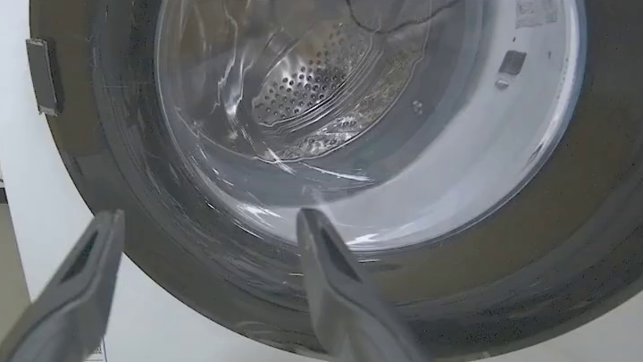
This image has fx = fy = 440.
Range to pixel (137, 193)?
39.6 centimetres, roughly.
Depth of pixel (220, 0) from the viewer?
Pixel (220, 0) sits about 40.1 centimetres away.
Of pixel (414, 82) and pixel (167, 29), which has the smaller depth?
Should be pixel (167, 29).
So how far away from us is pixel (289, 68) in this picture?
Roughly 46.7 centimetres from the viewpoint.
